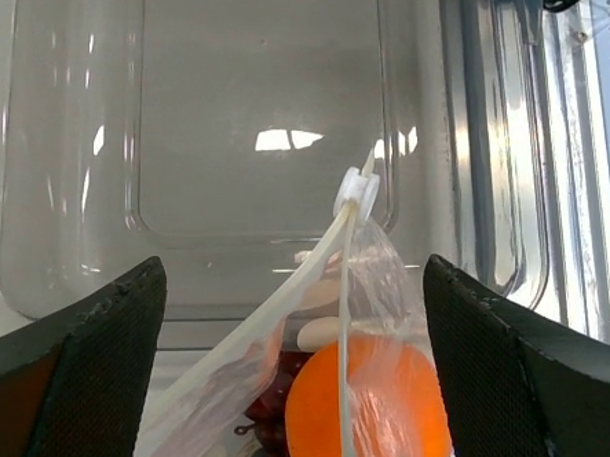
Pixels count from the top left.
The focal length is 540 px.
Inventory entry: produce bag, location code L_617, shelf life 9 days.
Compute the depth of the point at (417, 201) in camera coordinates. [m] Answer in a sentence.

The photo places the point at (417, 201) at a depth of 0.382 metres.

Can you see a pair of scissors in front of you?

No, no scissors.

Which of the orange ball located at (366, 421) and the point at (98, 348) is the camera farther from? Answer in a sentence.

Between the orange ball located at (366, 421) and the point at (98, 348), the one lying at greater depth is the orange ball located at (366, 421).

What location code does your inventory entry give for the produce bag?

L_617

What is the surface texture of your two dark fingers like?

They have fine ridges, giving them a ribbed surface.

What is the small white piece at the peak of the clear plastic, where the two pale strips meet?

It looks like the slider of a zip-top bag.

